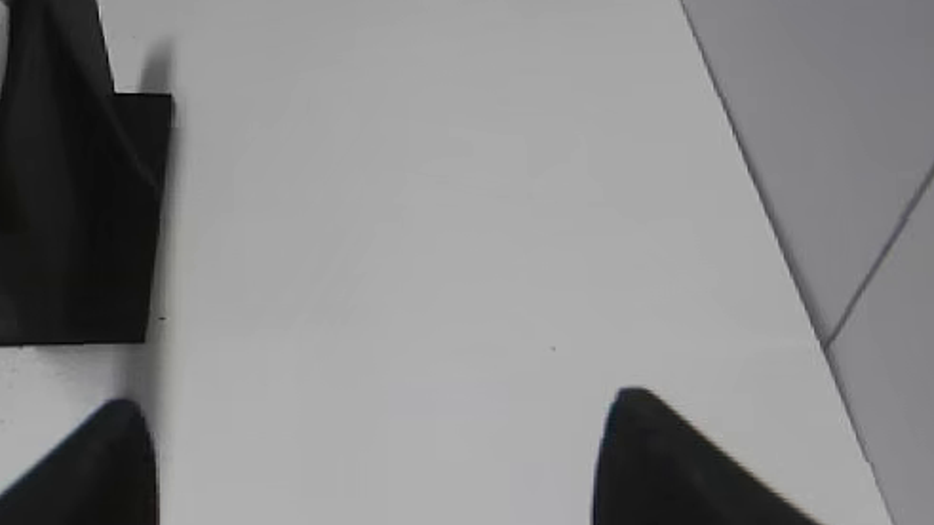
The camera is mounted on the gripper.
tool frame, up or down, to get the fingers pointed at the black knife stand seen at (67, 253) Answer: down
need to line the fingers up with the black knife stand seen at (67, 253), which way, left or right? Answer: left
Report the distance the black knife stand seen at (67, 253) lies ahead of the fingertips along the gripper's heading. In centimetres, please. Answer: 26.4
